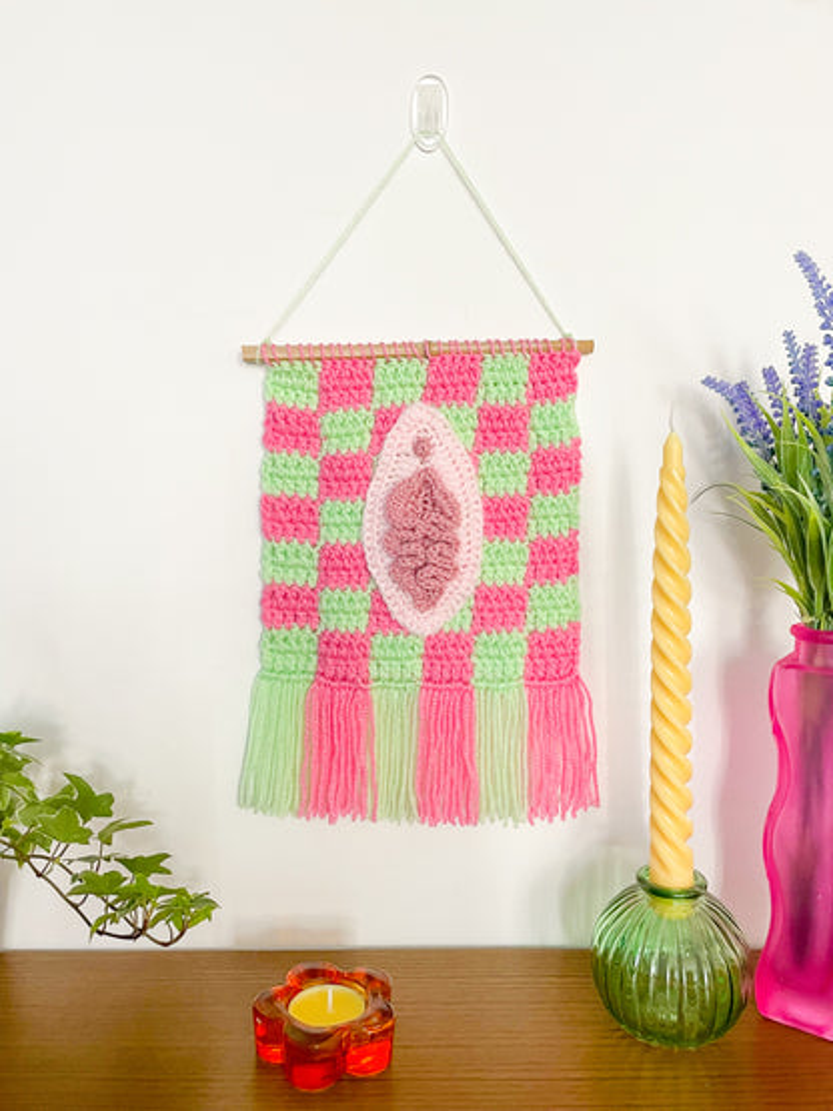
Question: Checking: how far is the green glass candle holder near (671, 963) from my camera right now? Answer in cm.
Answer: 81.1 centimetres.

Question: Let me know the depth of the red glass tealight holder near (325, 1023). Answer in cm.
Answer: 79.3 centimetres.

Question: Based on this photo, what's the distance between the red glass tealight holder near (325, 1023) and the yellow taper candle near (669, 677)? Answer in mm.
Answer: 262 millimetres.

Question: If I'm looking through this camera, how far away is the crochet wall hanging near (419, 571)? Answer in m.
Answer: 0.892 metres.

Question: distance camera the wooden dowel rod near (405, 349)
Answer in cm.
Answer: 89.6 centimetres.

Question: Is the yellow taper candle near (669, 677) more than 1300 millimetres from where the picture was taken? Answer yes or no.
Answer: No.

